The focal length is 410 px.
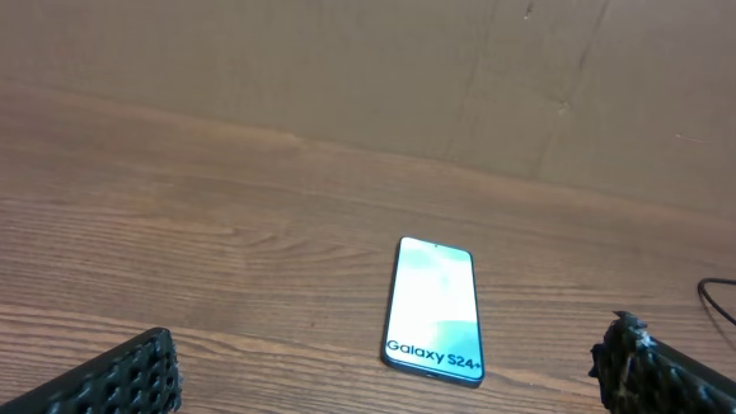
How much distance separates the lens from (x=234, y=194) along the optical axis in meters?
0.44

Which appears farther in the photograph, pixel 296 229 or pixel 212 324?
pixel 296 229

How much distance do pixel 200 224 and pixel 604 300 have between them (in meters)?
0.40

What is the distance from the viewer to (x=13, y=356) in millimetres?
249

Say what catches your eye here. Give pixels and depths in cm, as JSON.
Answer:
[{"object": "brown cardboard wall", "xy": [376, 62], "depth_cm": 54.0}]

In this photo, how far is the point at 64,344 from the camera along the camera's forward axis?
261 millimetres

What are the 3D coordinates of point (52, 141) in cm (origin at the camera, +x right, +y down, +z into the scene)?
(-34.9, -7.3, 46.0)

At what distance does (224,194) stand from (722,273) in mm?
612

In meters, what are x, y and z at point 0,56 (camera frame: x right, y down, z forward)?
(-0.461, -0.189, 0.523)

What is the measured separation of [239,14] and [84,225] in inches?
12.07

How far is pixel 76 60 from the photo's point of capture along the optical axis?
0.53 m

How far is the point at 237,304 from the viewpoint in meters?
0.32

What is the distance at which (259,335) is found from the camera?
0.972ft

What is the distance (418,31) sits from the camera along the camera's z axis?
0.52m

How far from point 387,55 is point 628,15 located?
31.6cm

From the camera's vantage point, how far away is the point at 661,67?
0.55 meters

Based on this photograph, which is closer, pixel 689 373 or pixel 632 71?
pixel 689 373

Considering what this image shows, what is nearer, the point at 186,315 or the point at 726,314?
the point at 186,315
